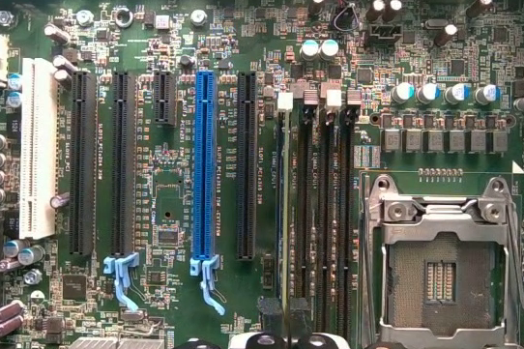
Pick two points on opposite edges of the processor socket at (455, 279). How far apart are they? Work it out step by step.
Physical size ≈ 7.8 cm
Opposite edges: (362, 277), (523, 281)
Size in the image = √((523 − 362)² + (281 − 277)²) = 161 px
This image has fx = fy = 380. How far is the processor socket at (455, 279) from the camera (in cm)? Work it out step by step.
Depth = focal length × physical size ÷ size in the image = 380 × 7.8 ÷ 161 = 18.4 cm
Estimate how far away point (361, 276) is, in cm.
18.7
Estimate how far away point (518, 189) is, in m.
0.19
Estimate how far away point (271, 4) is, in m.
0.19
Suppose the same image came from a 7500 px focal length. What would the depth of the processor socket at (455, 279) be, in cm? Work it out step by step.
Depth = focal length × physical size ÷ size in the image = 7500 × 7.8 ÷ 161 = 363.4 cm
